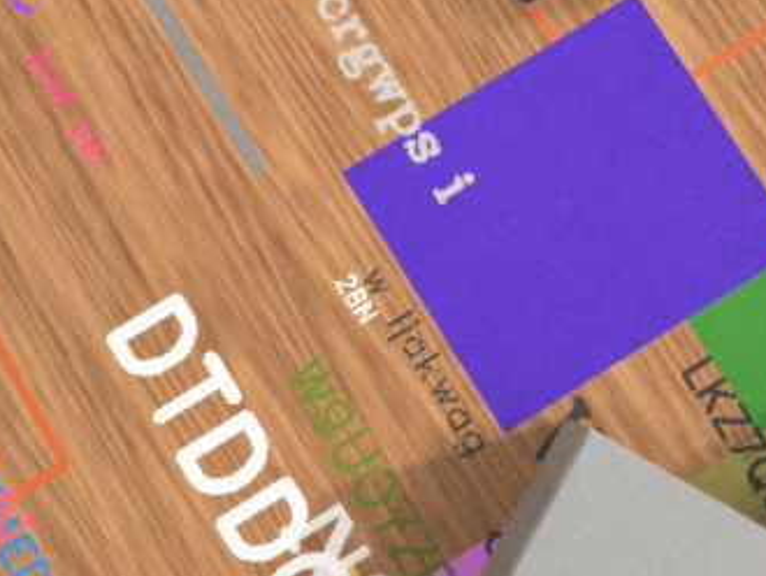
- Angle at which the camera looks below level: 87 deg
